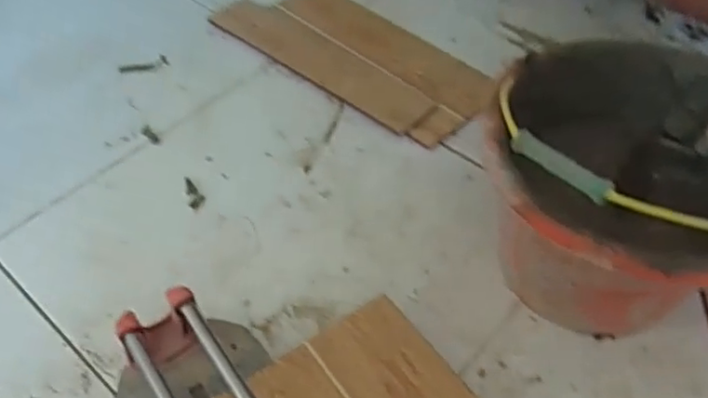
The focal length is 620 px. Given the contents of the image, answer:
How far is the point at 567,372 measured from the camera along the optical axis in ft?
2.046

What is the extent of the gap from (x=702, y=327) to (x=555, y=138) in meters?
0.242

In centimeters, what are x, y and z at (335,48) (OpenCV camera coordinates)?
(-2.8, -22.2, 93.1)

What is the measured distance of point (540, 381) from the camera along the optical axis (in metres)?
0.619

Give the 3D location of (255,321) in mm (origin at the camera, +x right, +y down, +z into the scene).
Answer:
(-104, 129, 650)

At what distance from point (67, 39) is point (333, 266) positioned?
0.609m

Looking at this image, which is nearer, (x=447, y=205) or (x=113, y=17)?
(x=447, y=205)

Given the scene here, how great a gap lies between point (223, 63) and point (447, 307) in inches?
19.80

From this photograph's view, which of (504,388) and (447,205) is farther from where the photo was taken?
(447,205)

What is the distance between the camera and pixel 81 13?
101.9 centimetres

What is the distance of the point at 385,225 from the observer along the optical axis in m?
0.746

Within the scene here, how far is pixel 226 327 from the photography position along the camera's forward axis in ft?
1.996

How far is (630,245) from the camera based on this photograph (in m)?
0.487

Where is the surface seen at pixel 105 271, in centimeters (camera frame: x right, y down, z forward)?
(-28.1, 8.2, 68.9)

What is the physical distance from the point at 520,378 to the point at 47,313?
19.57 inches

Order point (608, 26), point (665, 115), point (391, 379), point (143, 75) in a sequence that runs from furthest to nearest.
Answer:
point (608, 26)
point (143, 75)
point (665, 115)
point (391, 379)

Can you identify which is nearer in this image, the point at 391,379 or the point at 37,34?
the point at 391,379

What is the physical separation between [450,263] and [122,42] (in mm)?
623

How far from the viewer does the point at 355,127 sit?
2.786 feet

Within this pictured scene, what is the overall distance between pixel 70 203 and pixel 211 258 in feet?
0.655

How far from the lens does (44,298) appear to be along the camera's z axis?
66.3 centimetres

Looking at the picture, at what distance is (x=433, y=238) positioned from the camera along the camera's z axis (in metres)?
0.742

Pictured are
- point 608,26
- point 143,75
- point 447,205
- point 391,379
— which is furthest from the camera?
point 608,26
